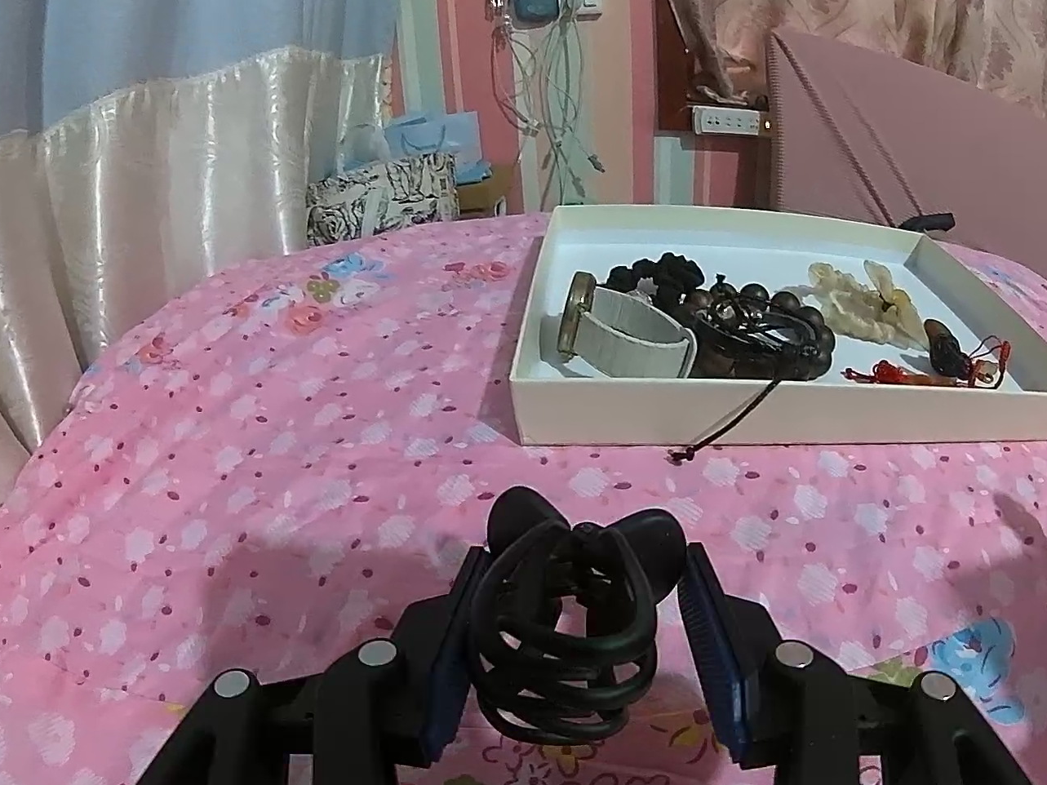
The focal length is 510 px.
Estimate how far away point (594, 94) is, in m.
0.87
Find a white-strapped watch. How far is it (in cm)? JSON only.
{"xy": [667, 348], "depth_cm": 21.2}
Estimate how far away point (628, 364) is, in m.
0.22
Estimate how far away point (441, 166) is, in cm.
65.0
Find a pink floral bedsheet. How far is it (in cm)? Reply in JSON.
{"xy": [286, 462], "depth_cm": 20.3}
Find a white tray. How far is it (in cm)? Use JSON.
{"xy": [572, 403], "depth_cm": 19.4}
